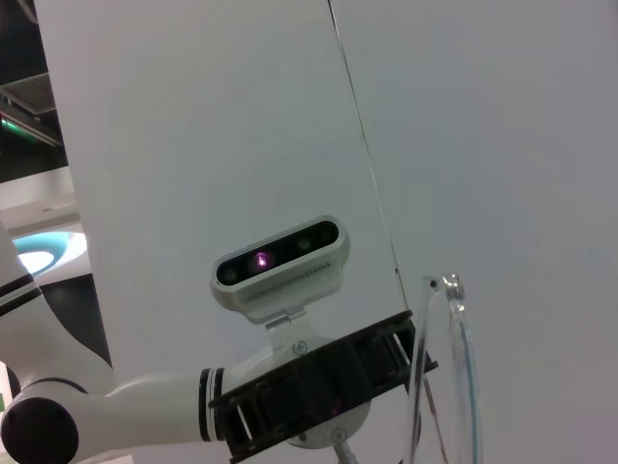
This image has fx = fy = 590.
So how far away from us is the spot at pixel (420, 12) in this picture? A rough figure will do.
0.78 metres.
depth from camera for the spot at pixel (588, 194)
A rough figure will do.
0.75 metres.
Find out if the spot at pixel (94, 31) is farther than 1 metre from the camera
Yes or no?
No.
